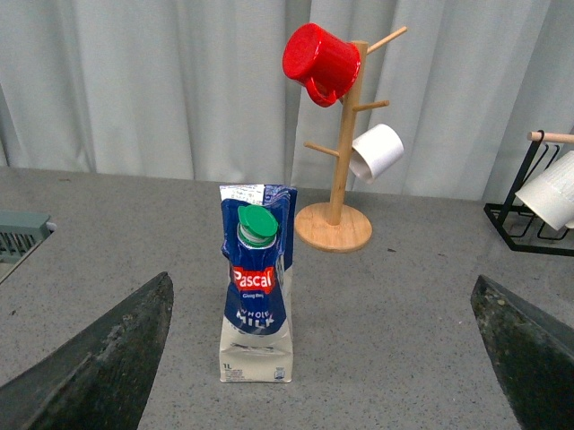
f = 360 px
pixel of the can: not in the image
milk pixel: (x=258, y=287)
the surface at (x=549, y=298) depth from viewpoint (m): 0.498
